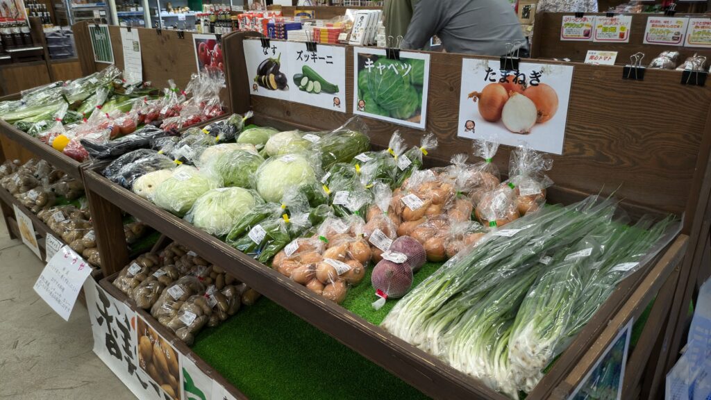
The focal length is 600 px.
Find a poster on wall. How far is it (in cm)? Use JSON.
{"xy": [515, 104], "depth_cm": 159.4}
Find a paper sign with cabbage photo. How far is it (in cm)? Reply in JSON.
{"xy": [391, 86], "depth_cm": 186.3}
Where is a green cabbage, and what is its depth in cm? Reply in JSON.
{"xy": [221, 209], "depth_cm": 163.6}
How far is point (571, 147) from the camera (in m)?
1.547
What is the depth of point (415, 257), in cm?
143.8
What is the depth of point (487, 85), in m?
1.633
